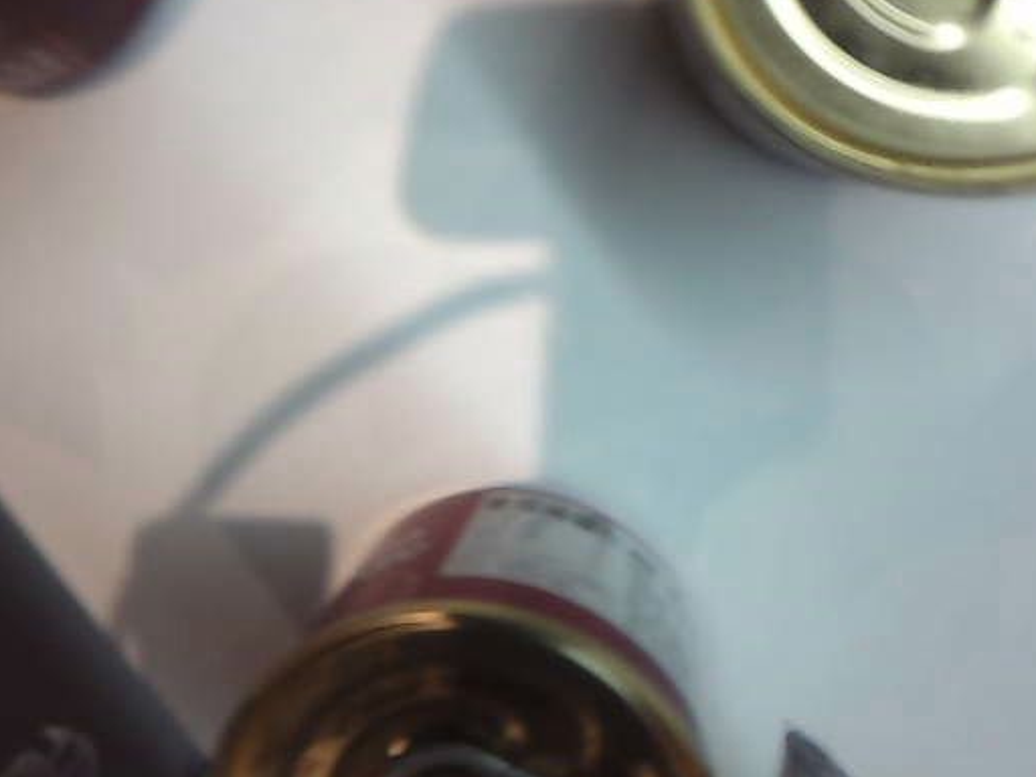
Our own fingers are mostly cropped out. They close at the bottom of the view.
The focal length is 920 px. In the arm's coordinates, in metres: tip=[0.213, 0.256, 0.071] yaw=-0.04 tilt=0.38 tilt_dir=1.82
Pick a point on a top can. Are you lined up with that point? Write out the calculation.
Top can: pixel (889, 69)
Going straight down, the gripper lands at: (441, 741)
Offset right in the image ≈ 0.038 m
Offset up in the image ≈ 0.068 m
Image right, in the arm's axes = (cos(yaw), sin(yaw)) = (cos(-0.04), sin(-0.04)) = (0.999, -0.040)
Image up, in the arm's axes = (-sin(yaw), cos(yaw)) = (0.040, 0.999)
Move = offset right × image right + offset up × image up = 0.038 × (0.999, -0.040) + 0.068 × (0.040, 0.999) = (0.041, 0.066) m
New position = tip + move = (0.213, 0.256) + (0.041, 0.066) = (0.254, 0.322) m
Length of the move = √(0.041² + 0.066²) = 0.078 m
Lined up (within 0.02 m)? 0.078 ≥ 0.02, so no
